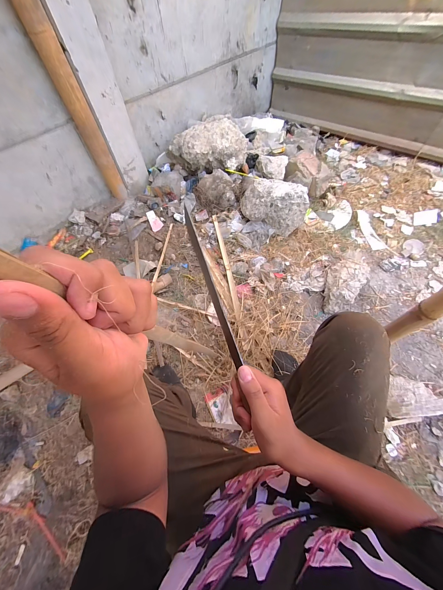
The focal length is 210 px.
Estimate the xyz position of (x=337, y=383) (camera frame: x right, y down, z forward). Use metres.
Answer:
(0.220, 0.168, 0.408)

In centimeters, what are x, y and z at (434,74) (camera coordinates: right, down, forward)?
(109.5, -113.3, 110.1)

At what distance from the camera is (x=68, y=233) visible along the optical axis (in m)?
1.225

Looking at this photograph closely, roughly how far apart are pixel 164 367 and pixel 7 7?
1348 mm

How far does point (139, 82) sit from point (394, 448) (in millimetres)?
1914

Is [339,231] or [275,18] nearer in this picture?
[339,231]

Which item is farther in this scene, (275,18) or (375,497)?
(275,18)

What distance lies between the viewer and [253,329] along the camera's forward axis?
860 mm

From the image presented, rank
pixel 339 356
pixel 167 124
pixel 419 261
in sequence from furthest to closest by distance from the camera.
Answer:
pixel 167 124
pixel 419 261
pixel 339 356

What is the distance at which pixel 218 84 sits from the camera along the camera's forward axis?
140.0 cm

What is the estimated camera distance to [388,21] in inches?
43.30

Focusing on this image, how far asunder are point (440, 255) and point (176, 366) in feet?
4.530

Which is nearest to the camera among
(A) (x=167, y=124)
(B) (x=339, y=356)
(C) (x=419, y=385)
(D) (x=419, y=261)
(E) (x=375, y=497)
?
(E) (x=375, y=497)

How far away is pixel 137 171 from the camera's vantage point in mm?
1320

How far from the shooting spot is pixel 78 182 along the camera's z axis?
3.914ft

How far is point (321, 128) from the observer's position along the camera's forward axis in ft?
5.246

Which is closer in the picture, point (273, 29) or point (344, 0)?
point (344, 0)

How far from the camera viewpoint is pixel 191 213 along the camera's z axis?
1301 millimetres

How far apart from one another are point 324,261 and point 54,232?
151.5 centimetres

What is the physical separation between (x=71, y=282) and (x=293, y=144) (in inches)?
66.57

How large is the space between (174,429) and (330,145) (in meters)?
1.948

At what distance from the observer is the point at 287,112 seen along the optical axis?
1.702 meters

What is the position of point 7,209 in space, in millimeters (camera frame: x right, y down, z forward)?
(-1044, -417, 1047)
